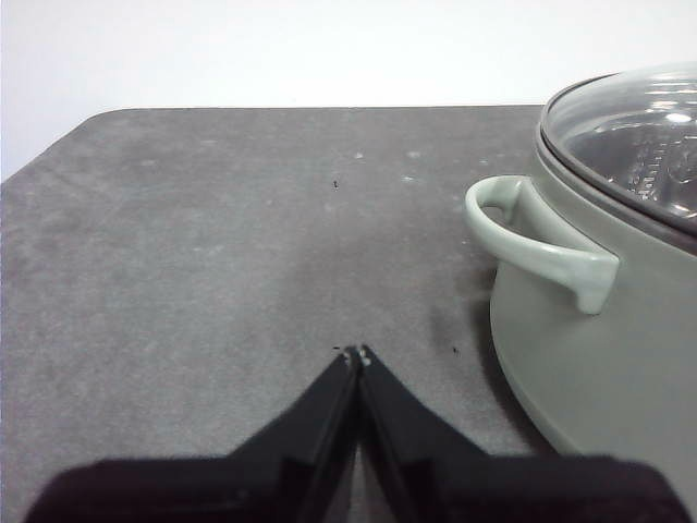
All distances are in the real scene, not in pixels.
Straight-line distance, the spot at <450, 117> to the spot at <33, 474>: 62.8 cm.
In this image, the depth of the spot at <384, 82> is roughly 73.3 cm.
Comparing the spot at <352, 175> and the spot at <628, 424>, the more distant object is the spot at <352, 175>.
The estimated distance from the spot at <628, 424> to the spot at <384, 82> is 64.3 cm.
